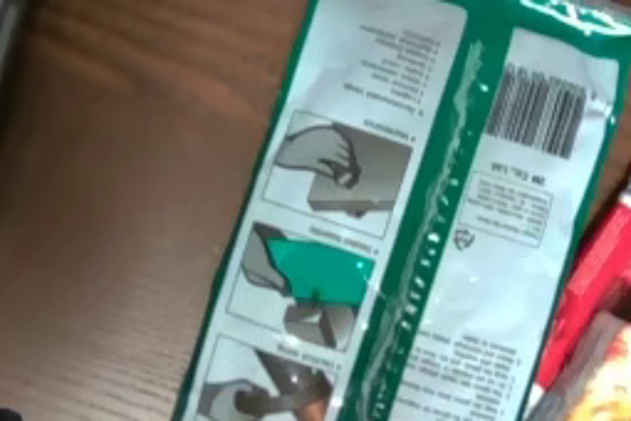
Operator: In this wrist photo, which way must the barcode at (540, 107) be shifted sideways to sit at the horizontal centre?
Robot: left
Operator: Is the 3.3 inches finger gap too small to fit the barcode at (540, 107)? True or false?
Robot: false
